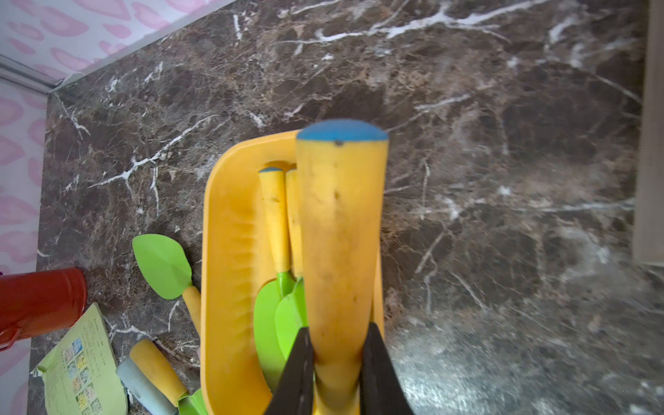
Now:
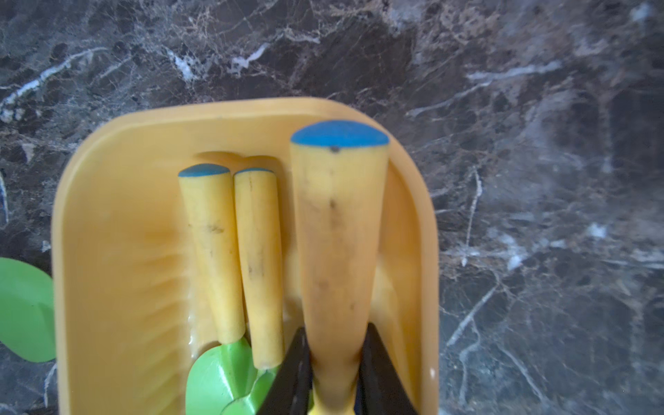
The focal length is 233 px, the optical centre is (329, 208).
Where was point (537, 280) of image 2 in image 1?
[470, 225]
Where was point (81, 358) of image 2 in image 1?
[212, 261]
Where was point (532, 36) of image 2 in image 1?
[451, 82]
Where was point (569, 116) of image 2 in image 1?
[478, 123]
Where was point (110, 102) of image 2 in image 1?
[218, 143]
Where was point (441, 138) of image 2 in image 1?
[402, 144]
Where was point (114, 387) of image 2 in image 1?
[223, 284]
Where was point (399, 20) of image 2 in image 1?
[375, 82]
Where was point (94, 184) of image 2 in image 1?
[222, 176]
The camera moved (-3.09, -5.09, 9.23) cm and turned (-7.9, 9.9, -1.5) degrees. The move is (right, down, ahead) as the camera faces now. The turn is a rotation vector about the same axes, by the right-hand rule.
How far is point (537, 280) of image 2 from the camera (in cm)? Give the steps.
Same point in image 1: (470, 225)
Lens distortion: small
With the camera's turn undone = (470, 225) rotated by (7.9, -9.9, 1.5) degrees = (420, 196)
Disparity in x = 420 − 537 = -117 px
Pixels from centre = 420 − 329 = 91 px
Depth = (focal length × move right − pixels from centre × move ahead) / disparity = (233 × (-3.09) − 91 × 9.23) / (-117) = (-719.97 − 839.93) / (-117) = -1559.9 / (-117) = 13.3 cm
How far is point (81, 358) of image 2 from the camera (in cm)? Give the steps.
Same point in image 1: (212, 261)
Lens distortion: small, but non-square pixels can throw off triangulation
Depth by eye ≈ 10.9 cm
